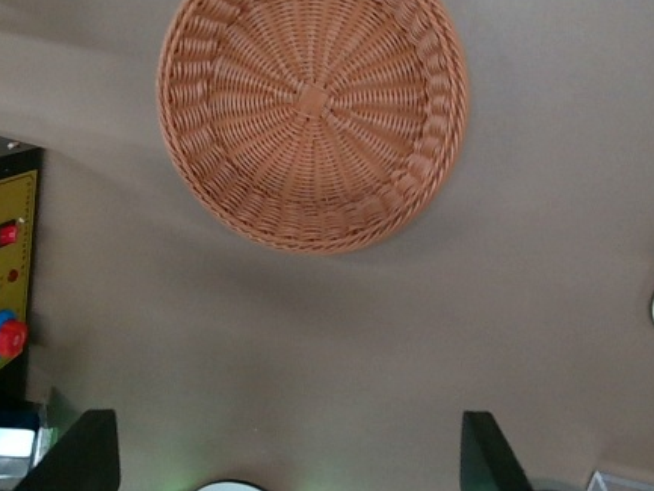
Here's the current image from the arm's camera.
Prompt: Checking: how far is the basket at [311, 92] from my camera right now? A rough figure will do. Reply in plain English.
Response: About 58 centimeters from the camera.

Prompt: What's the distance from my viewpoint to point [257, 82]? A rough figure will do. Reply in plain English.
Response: 58 centimeters.

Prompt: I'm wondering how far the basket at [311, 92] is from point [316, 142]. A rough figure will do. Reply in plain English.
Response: approx 5 centimeters

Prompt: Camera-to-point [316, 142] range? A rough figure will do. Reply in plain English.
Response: 59 centimeters from the camera.

